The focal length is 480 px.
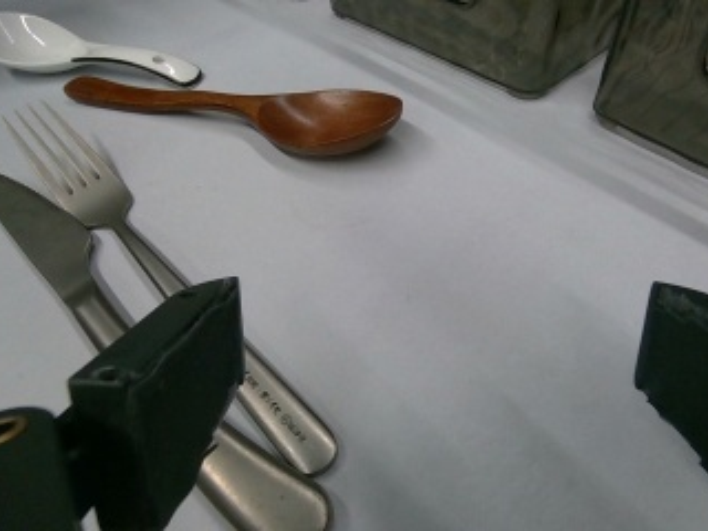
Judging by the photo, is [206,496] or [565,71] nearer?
[206,496]

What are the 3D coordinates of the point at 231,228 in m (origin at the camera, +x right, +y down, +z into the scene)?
(-0.045, -0.013, 0.182)

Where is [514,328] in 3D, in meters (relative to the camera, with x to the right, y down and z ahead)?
(0.047, 0.019, 0.138)

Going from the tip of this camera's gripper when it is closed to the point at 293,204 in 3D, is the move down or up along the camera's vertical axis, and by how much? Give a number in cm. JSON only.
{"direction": "up", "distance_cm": 3.0}

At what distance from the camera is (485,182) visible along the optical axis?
0.178 metres

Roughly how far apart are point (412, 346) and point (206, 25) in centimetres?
25.5

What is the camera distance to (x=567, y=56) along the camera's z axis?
202 mm

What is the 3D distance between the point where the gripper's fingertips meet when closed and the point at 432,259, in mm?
49

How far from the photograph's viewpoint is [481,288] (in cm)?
14.8

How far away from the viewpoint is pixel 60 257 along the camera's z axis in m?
0.180

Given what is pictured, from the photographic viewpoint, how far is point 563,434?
0.117 m

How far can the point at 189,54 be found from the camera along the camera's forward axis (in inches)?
10.91

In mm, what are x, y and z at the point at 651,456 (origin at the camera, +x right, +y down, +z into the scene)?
(72, 46, 110)

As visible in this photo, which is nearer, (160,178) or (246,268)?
(246,268)

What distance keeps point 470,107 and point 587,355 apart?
12.4 centimetres

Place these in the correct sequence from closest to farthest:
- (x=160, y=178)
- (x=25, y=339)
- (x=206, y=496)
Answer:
(x=206, y=496) → (x=25, y=339) → (x=160, y=178)

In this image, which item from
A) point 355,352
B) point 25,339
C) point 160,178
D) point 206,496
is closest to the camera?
point 206,496

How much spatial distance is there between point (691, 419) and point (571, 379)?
0.053 m

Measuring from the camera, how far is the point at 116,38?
30.3 centimetres

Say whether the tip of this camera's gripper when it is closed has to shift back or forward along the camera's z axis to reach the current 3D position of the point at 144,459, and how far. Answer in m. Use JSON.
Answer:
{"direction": "back", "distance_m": 0.050}

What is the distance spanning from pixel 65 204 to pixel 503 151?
0.177 m

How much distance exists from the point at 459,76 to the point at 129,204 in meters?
0.156

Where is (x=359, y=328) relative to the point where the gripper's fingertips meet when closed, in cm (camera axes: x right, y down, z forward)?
(-1.6, 1.3, 3.5)

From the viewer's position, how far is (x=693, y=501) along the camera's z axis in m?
0.103

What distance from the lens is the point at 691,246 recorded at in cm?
14.6

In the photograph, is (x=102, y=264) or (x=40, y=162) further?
(x=40, y=162)

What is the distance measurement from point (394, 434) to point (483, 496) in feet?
0.085
